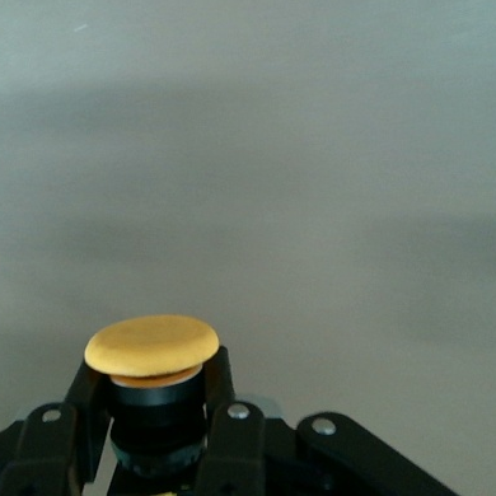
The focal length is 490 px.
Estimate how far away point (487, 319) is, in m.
0.309
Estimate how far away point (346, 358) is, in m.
0.338
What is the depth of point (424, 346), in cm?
32.3
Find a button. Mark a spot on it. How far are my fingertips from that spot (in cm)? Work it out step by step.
Where the fingertips would meet: pixel (157, 371), depth ≈ 16.4 cm
Button: pixel (151, 356), depth ≈ 13.6 cm
Ahead = object depth − fingertip depth = 13.6 − 16.4 = -2.8 cm
Right of the fingertips ≈ 0.0 cm
Down from the fingertips ≈ -1.4 cm
Distance = √(ahead² + right² + down²) = √((-2.8)² + 0.0² + (-1.4)²) = 3.1 cm
